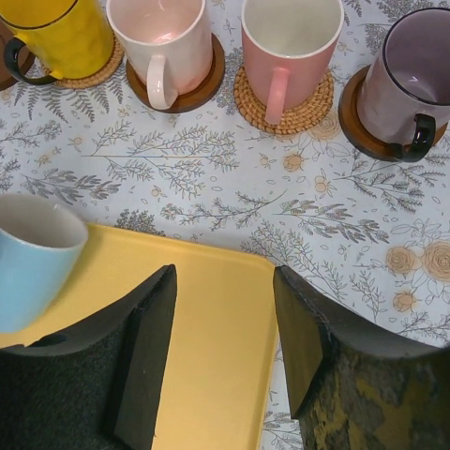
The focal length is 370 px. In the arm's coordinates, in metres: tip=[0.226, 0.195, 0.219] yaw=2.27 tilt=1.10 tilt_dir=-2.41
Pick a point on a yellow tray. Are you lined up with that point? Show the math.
Yellow tray: at (224, 335)
Spot straight below the gripper: (243, 296)
Gap right in the image ≈ -0.019 m
Gap up in the image ≈ -0.036 m
Image right, in the arm's axes = (cos(yaw), sin(yaw)) = (cos(2.27), sin(2.27)) = (-0.644, 0.765)
Image up, in the arm's axes = (-sin(yaw), cos(yaw)) = (-0.765, -0.644)
Move = gap right × image right + gap up × image up = -0.019 × (-0.644, 0.765) + (-0.036) × (-0.765, -0.644) = (0.040, 0.009) m
New position = tip + move = (0.226, 0.195) + (0.040, 0.009) = (0.266, 0.204) m
Distance to move = √(0.040² + 0.009²) = 0.041 m
Lined up (within 0.02 m)? 0.041 ≥ 0.02, so no
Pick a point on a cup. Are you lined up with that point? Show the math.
Cup: at (161, 22)
Spot straight below the gripper: (243, 296)
Gap right in the image ≈ -0.076 m
Gap up in the image ≈ 0.265 m
Image right, in the arm's axes = (cos(yaw), sin(yaw)) = (cos(2.27), sin(2.27)) = (-0.644, 0.765)
Image up, in the arm's axes = (-sin(yaw), cos(yaw)) = (-0.765, -0.644)
Move = gap right × image right + gap up × image up = -0.076 × (-0.644, 0.765) + 0.265 × (-0.765, -0.644) = (-0.154, -0.229) m
New position = tip + move = (0.226, 0.195) + (-0.154, -0.229) = (0.072, -0.034) m
Distance to move = √((-0.154)² + (-0.229)²) = 0.276 m
Lined up (within 0.02 m)? 0.276 ≥ 0.02, so no
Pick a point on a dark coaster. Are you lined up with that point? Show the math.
Dark coaster: at (374, 147)
Spot straight below the gripper: (243, 296)
Gap right in the image ≈ 0.132 m
Gap up in the image ≈ 0.143 m
Image right, in the arm's axes = (cos(yaw), sin(yaw)) = (cos(2.27), sin(2.27)) = (-0.644, 0.765)
Image up, in the arm's axes = (-sin(yaw), cos(yaw)) = (-0.765, -0.644)
Move = gap right × image right + gap up × image up = 0.132 × (-0.644, 0.765) + 0.143 × (-0.765, -0.644) = (-0.194, 0.009) m
New position = tip + move = (0.226, 0.195) + (-0.194, 0.009) = (0.032, 0.204) m
Distance to move = √((-0.194)² + 0.009²) = 0.194 m
Lined up (within 0.02 m)? 0.194 ≥ 0.02, so no
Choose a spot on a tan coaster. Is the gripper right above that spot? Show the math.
Tan coaster: at (309, 112)
Spot straight below the gripper: (243, 296)
Gap right in the image ≈ 0.071 m
Gap up in the image ≈ 0.187 m
Image right, in the arm's axes = (cos(yaw), sin(yaw)) = (cos(2.27), sin(2.27)) = (-0.644, 0.765)
Image up, in the arm's axes = (-sin(yaw), cos(yaw)) = (-0.765, -0.644)
Move = gap right × image right + gap up × image up = 0.071 × (-0.644, 0.765) + 0.187 × (-0.765, -0.644) = (-0.189, -0.066) m
New position = tip + move = (0.226, 0.195) + (-0.189, -0.066) = (0.037, 0.129) m
Distance to move = √((-0.189)² + (-0.066)²) = 0.200 m
Lined up (within 0.02 m)? 0.200 ≥ 0.02, so no
